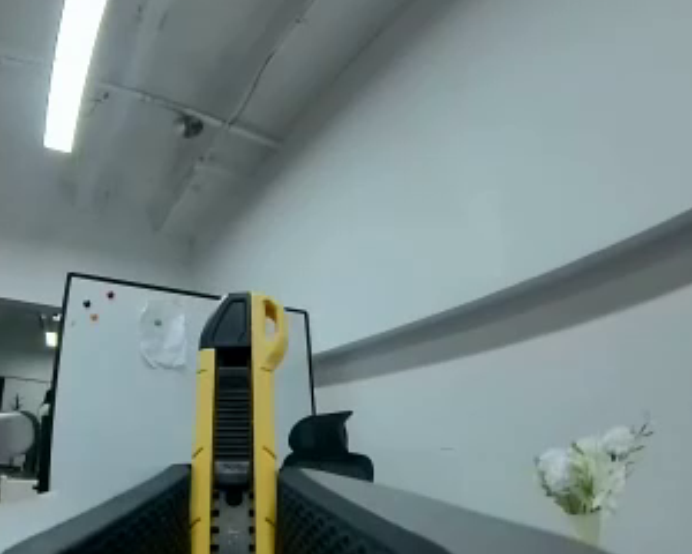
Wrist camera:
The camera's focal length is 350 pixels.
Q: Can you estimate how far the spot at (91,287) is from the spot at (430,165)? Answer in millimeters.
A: 1502 millimeters
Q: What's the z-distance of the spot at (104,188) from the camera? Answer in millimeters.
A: 2746 millimeters
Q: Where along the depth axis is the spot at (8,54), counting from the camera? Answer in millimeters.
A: 1436 millimeters
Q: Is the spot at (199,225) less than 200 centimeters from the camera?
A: no
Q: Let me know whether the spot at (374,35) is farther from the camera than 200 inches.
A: no
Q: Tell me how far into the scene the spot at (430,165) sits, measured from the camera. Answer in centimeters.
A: 150.6 centimeters
